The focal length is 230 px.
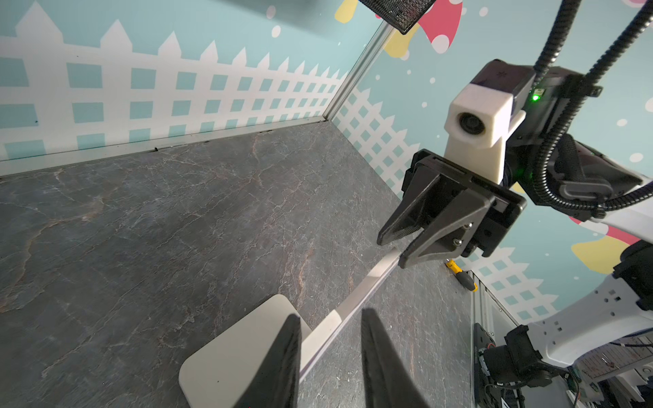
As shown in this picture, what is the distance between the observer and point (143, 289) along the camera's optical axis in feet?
0.864

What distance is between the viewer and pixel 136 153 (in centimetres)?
35.8

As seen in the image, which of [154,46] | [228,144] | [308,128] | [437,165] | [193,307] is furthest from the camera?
[308,128]

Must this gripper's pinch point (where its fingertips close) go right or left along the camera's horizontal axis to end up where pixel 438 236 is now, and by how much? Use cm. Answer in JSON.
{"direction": "right", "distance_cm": 8.5}

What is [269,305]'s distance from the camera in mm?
333

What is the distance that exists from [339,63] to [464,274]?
2.330 ft

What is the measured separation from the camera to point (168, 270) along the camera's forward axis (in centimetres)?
28.8

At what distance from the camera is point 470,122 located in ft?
0.561

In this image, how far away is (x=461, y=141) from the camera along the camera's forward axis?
0.192m

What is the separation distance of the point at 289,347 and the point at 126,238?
0.315 m

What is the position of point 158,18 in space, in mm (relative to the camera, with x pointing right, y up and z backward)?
(-216, 211, -286)

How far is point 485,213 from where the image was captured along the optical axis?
196mm

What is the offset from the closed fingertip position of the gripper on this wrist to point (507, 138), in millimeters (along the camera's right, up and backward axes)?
(133, 92, -76)

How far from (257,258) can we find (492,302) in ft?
2.606

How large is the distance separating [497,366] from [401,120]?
65.5cm

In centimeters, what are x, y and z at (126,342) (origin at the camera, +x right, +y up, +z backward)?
(-20.7, -13.8, -23.2)

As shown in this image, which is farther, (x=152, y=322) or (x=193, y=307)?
(x=193, y=307)

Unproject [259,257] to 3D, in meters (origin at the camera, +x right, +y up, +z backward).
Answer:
(-0.114, -0.090, -0.369)

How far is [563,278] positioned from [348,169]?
0.702m

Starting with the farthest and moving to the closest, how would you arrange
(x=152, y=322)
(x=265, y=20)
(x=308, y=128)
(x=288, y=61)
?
(x=308, y=128)
(x=288, y=61)
(x=265, y=20)
(x=152, y=322)

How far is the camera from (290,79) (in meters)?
0.564

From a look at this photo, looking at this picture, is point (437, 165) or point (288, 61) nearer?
point (437, 165)

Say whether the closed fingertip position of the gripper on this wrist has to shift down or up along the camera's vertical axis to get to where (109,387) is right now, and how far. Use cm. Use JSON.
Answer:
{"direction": "down", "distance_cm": 11.3}

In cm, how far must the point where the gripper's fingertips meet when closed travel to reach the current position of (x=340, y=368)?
31.4

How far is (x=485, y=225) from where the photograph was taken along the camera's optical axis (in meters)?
0.196

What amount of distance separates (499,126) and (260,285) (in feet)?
1.105

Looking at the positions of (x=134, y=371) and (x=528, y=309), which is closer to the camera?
(x=134, y=371)
